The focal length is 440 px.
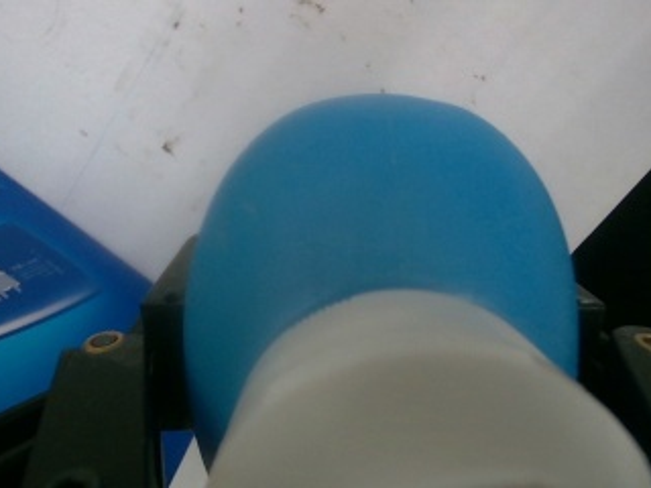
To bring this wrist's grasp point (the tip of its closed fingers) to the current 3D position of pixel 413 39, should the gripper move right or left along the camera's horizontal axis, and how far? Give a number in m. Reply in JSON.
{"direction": "right", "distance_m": 0.049}

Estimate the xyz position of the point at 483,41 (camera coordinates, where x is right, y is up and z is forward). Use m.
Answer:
(0.095, 0.122, 0.270)

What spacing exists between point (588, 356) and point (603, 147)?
0.239 meters

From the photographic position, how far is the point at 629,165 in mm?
285

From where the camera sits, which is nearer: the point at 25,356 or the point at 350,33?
the point at 25,356

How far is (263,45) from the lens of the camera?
0.273 m

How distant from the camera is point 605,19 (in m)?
0.266

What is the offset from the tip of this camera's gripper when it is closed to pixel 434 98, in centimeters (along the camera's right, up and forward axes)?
(6.3, 9.8, 16.4)

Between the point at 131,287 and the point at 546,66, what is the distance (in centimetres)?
29.7

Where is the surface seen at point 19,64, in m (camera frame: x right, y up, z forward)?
(-0.200, 0.117, 0.277)

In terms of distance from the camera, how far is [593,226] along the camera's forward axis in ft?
0.966

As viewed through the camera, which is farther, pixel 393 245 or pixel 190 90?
pixel 190 90

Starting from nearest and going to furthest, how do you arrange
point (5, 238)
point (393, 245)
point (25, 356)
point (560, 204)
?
point (393, 245) → point (25, 356) → point (5, 238) → point (560, 204)

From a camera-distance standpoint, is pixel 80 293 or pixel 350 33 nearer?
pixel 80 293

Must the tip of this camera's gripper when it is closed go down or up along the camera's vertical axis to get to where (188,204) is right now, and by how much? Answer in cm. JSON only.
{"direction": "up", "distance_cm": 3.4}

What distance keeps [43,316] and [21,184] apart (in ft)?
0.434

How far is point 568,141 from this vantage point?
282mm

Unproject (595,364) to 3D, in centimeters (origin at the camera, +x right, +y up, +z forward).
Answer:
(5.5, -2.5, 9.2)

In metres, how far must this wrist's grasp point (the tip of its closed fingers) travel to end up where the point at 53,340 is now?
0.170

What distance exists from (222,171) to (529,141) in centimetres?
19.8

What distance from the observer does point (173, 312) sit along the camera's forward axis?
3.63 inches

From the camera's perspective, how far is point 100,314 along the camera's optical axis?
246 millimetres

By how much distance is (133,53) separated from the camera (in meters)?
0.275

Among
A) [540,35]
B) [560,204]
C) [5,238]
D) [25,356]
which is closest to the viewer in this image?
[25,356]

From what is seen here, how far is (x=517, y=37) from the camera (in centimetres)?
26.9

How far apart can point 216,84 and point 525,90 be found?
193 mm
